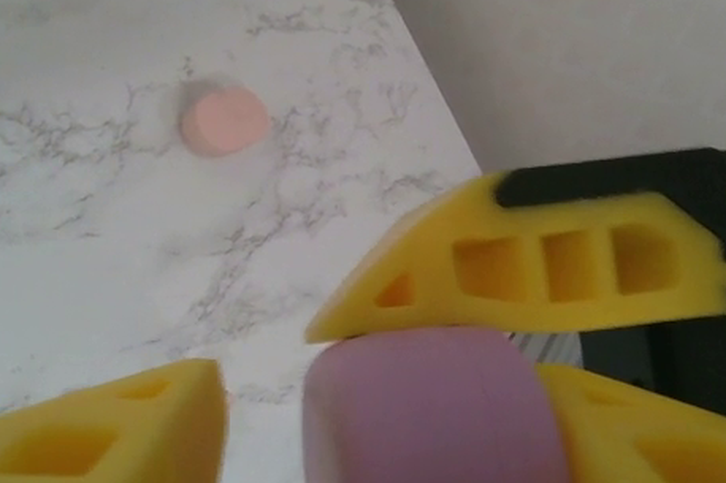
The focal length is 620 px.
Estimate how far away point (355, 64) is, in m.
0.55
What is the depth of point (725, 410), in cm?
11.7
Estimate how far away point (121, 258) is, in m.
0.35
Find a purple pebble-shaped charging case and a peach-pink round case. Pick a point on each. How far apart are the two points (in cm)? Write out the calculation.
Purple pebble-shaped charging case: at (433, 458), depth: about 6.5 cm
Peach-pink round case: at (224, 121), depth: about 40.2 cm
Offset across the image: about 12.8 cm
Depth offset = 40.2 - 6.5 = 33.7 cm
Total distance = sqrt(offset across the image^2 + depth offset^2) = sqrt(12.8^2 + 33.7^2) = 36.0 cm
